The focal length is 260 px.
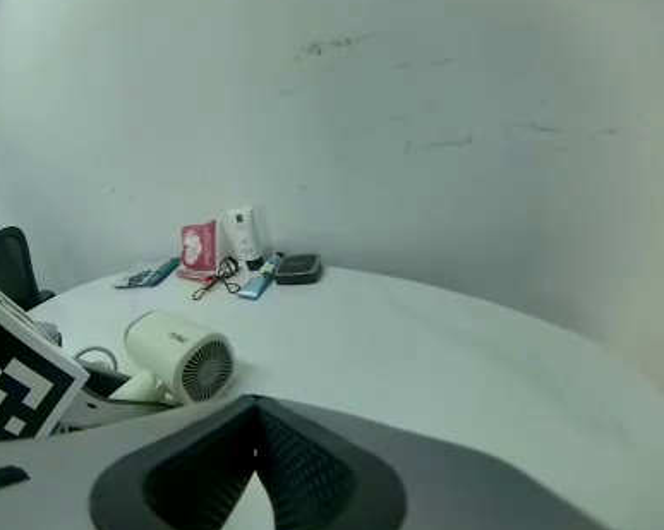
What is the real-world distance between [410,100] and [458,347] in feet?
0.935

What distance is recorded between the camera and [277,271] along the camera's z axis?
38.8 centimetres

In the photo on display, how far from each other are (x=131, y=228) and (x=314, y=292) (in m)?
0.520

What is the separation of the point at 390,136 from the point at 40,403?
0.419 m

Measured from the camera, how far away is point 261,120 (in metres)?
0.351

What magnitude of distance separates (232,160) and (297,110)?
0.136 metres

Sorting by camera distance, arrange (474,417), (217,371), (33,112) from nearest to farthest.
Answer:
(474,417), (217,371), (33,112)

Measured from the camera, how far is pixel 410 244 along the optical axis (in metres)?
0.389

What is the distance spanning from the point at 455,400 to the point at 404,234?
240mm

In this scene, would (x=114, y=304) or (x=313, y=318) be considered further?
(x=114, y=304)

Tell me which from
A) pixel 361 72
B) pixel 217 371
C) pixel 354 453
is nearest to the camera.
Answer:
pixel 354 453

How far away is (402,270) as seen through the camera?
0.410 metres

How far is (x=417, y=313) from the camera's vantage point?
0.985 ft

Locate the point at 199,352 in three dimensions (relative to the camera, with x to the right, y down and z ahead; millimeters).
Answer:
(-105, 73, 186)

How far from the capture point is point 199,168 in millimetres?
410

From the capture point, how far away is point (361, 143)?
0.341 m

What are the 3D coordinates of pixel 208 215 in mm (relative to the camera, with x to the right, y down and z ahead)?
(-232, -99, 453)

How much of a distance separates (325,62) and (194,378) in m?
0.396

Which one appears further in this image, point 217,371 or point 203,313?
point 203,313

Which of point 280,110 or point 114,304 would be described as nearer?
point 280,110

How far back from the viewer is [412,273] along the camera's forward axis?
408 millimetres

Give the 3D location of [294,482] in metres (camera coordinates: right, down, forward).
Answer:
(-0.008, 0.075, 0.074)

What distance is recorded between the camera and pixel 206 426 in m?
0.072
